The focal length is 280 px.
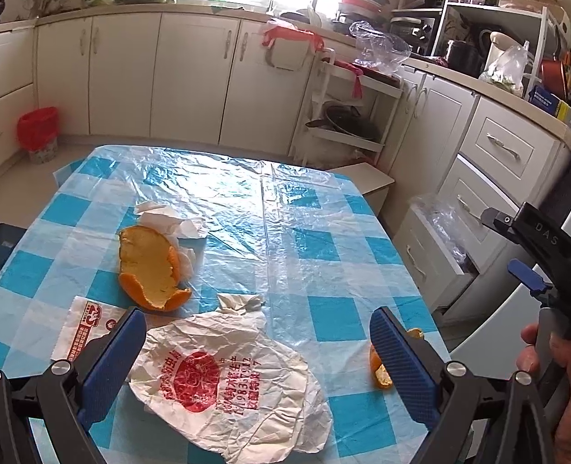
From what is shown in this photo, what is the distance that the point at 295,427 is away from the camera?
0.158 m

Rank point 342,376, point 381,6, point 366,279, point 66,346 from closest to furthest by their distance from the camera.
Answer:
point 66,346 < point 342,376 < point 366,279 < point 381,6

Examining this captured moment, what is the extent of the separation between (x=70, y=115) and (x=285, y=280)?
1.502 metres

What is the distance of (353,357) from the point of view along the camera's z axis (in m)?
0.238

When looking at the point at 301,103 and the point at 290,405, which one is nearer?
the point at 290,405

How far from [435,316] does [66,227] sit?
3.289ft

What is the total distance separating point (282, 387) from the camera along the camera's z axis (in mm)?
188

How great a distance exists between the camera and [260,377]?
196mm

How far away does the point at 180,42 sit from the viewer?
980 mm

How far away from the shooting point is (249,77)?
1.139 meters

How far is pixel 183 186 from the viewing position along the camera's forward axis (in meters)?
0.383

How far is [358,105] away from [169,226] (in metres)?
1.246

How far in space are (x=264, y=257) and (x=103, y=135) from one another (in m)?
1.375

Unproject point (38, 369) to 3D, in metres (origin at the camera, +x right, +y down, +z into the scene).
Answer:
(-0.189, 0.110, 0.133)

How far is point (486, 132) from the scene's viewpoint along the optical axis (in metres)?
0.639

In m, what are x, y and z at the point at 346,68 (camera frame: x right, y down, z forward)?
(0.258, -0.640, 0.953)

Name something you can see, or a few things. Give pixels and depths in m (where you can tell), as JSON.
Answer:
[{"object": "red bin", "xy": [39, 127], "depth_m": 0.860}, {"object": "small orange peel", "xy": [383, 367]}, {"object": "flat printed paper", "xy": [86, 331], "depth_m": 0.179}, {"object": "checked table", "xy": [304, 227], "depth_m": 0.380}, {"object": "large orange peel", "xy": [150, 272], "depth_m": 0.242}]

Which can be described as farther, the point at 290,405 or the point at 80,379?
the point at 290,405
